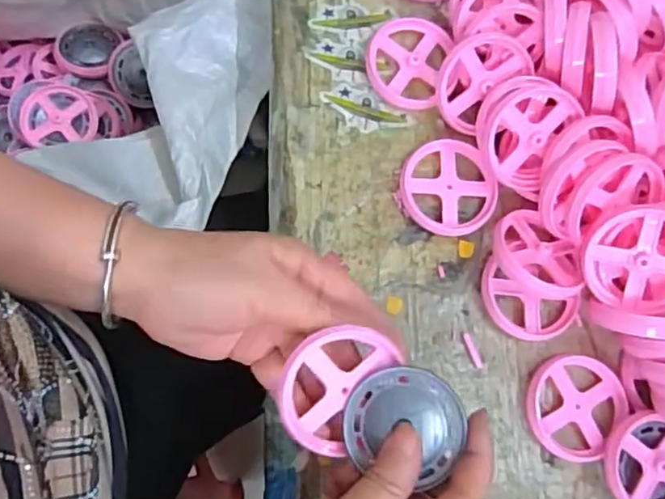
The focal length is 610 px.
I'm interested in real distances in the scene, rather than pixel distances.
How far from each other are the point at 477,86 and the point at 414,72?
0.146 feet

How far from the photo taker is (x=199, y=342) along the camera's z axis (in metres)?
0.31

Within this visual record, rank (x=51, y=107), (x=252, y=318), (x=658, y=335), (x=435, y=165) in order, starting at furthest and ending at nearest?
(x=51, y=107) > (x=435, y=165) > (x=658, y=335) > (x=252, y=318)

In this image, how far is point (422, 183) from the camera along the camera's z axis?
0.40 m

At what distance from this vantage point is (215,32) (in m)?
0.47

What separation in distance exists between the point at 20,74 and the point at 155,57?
289 millimetres

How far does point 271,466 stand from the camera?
354mm

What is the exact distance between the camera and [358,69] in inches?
16.73

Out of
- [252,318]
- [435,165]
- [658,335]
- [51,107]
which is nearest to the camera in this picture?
[252,318]

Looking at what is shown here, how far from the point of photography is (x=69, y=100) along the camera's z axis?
1.799 ft

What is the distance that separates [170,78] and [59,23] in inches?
9.60

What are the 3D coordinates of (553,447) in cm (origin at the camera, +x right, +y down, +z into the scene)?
(13.5, 12.1, 37.2)

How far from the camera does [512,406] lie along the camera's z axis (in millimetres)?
383

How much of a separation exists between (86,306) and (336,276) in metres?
0.13

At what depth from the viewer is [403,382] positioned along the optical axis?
0.966ft

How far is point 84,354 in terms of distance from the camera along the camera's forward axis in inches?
13.61

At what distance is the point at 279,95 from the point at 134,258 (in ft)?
0.57

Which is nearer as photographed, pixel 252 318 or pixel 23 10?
pixel 252 318

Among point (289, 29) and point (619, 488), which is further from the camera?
point (289, 29)

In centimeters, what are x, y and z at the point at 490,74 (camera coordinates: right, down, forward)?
(10.3, -11.4, 40.5)

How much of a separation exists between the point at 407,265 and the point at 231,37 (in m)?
0.23

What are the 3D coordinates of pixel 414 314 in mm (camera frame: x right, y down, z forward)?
(53, 41, 389)

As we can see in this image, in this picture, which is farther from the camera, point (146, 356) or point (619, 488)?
point (146, 356)
